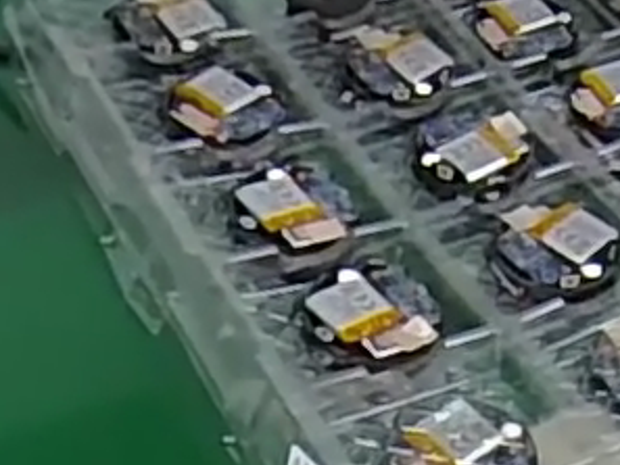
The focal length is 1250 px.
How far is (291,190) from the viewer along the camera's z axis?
43.7cm

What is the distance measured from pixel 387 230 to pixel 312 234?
25 mm

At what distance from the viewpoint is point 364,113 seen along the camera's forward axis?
471 mm

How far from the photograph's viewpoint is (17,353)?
0.50m

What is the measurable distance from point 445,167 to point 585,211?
54mm

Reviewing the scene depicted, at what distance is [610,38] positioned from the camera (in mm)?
499

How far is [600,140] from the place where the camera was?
45.6 centimetres

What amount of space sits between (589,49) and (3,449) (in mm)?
271

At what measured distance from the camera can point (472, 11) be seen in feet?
1.68

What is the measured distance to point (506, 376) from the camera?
377 mm

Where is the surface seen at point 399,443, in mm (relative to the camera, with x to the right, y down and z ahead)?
(26, 61, 362)

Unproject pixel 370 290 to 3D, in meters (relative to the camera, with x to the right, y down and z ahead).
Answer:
(0.019, 0.018, 0.399)

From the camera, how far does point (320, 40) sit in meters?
0.50

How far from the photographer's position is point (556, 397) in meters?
0.38

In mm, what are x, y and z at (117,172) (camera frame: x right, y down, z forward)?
(-60, -19, 427)

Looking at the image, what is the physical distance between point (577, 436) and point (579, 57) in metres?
0.19

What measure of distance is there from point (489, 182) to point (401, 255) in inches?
2.05

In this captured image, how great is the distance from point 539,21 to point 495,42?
0.075ft
